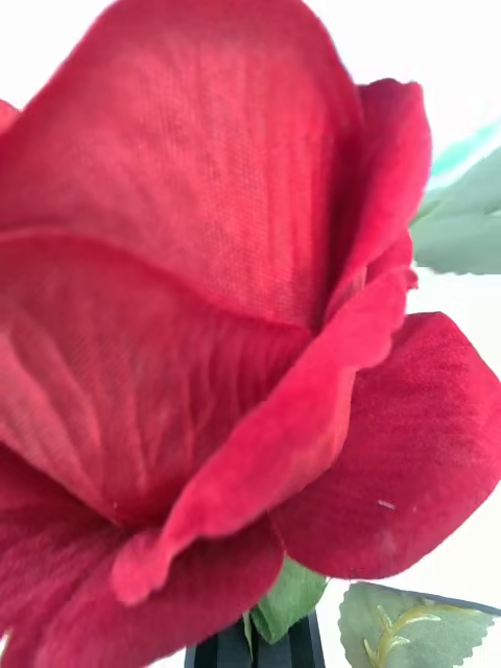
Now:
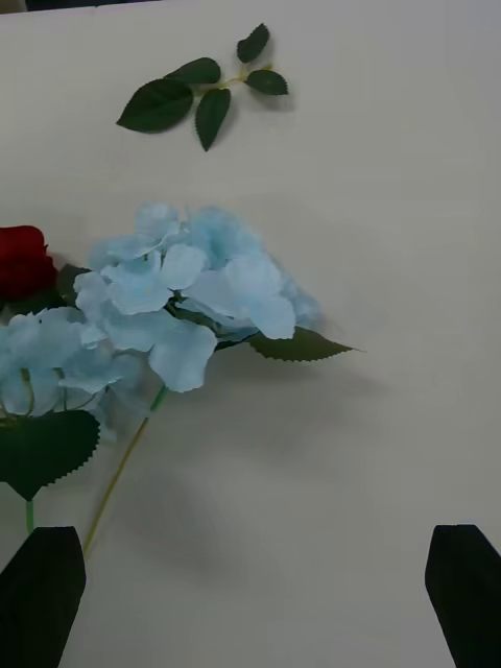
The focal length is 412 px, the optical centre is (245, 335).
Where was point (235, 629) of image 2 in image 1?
out of view
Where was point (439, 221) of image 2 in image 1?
out of view
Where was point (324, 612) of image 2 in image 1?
out of view
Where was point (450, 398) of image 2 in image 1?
out of view
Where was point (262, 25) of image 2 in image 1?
out of view
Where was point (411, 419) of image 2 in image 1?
out of view
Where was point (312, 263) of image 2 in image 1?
out of view
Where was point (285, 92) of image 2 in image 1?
out of view
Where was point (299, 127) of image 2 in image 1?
out of view
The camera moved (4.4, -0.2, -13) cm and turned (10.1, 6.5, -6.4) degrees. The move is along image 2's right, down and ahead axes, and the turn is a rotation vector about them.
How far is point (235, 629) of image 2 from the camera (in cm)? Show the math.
Match in image 1: out of view, so can't triangulate
Depth by eye ≈ 27.6 cm
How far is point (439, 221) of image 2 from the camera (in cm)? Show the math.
Match in image 1: out of view, so can't triangulate
Depth by eye ≈ 30.4 cm
